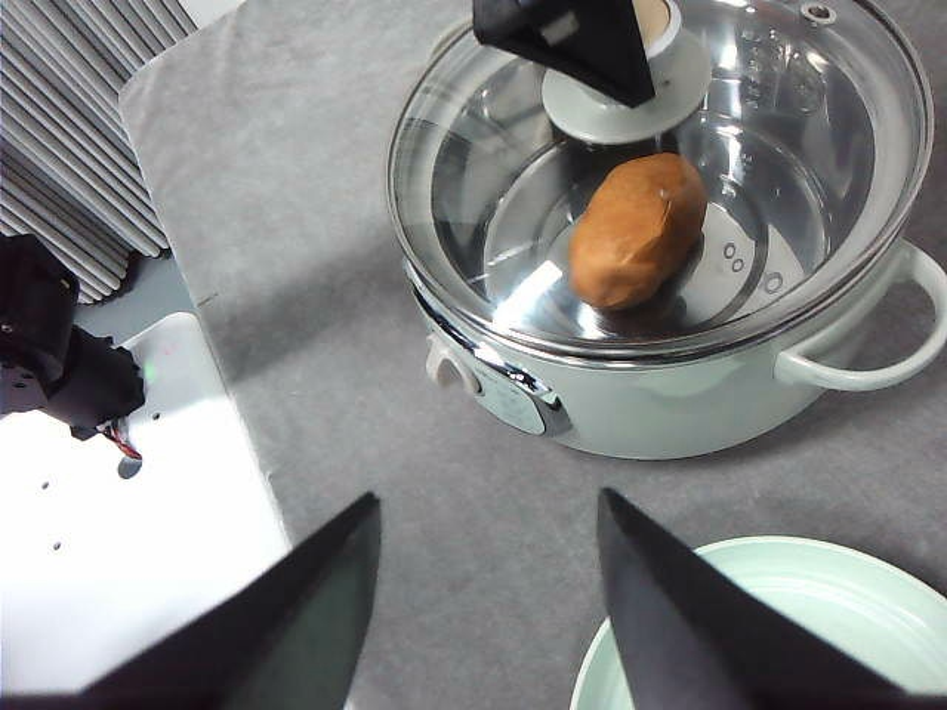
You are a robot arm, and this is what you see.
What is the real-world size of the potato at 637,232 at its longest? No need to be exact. Looks like 0.09 meters.
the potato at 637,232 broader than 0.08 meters No.
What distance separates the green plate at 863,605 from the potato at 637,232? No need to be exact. It's about 0.21 meters.
